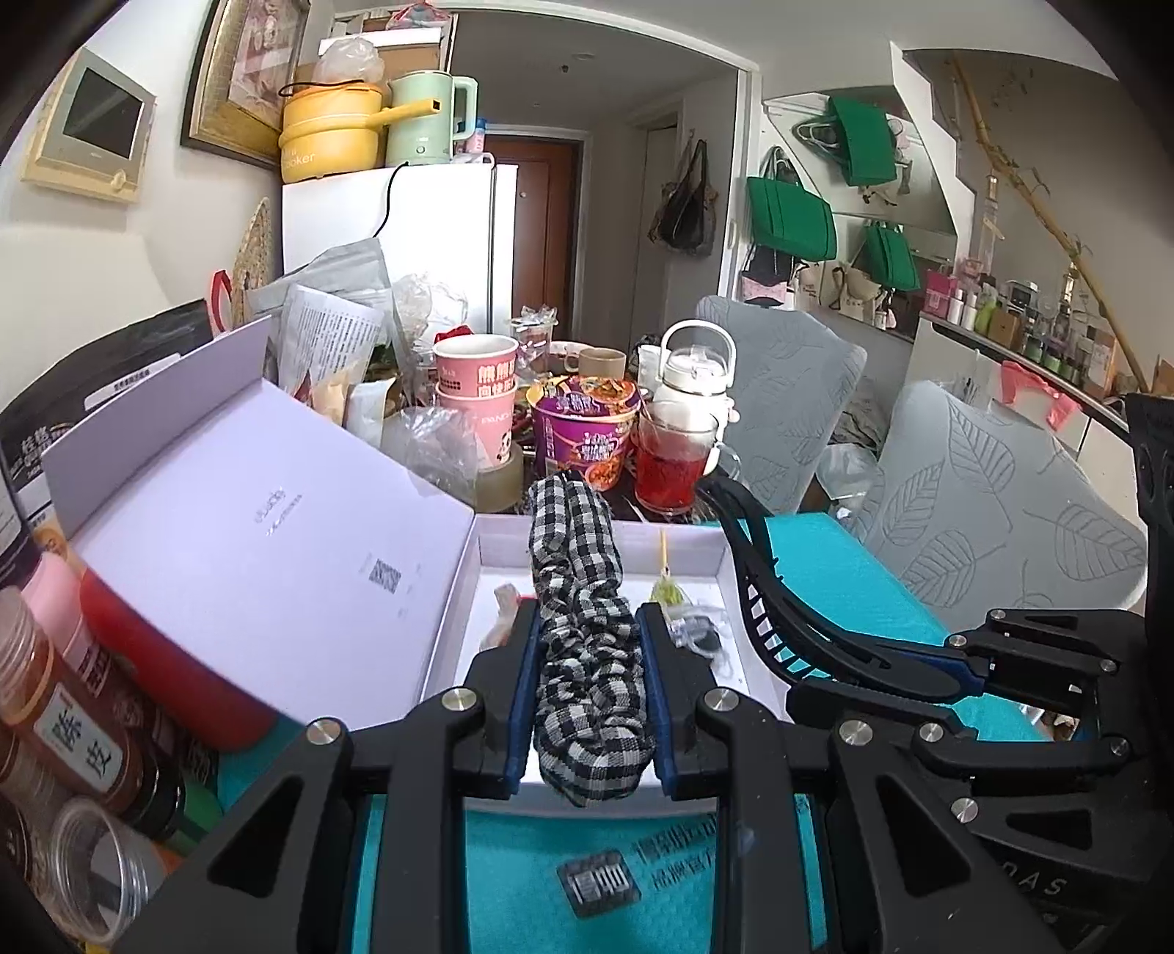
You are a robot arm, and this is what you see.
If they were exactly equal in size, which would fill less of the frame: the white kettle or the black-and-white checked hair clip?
The white kettle.

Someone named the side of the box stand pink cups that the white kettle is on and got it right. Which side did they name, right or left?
Right.

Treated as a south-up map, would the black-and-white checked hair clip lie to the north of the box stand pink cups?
Yes.

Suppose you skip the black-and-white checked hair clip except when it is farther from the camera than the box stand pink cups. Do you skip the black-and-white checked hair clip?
Yes.

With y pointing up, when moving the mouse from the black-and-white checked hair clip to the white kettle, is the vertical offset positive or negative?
Positive.

